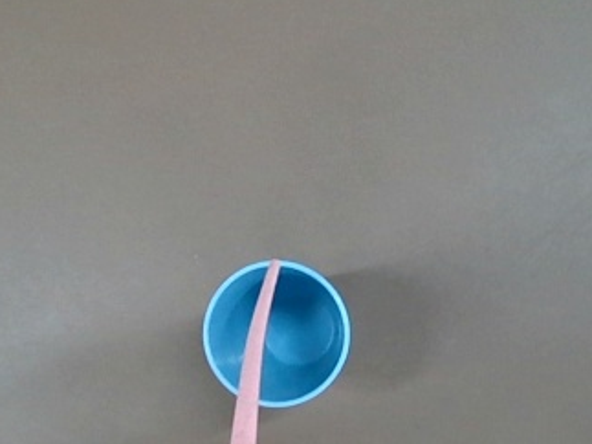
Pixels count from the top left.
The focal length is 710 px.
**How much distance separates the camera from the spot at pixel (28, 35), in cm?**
52.9

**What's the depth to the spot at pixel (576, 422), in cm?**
45.4

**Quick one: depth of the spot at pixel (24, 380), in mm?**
498

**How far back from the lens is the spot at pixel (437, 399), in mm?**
467

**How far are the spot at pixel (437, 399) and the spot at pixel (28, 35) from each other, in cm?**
39.0

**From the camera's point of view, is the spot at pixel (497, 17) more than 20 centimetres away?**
yes

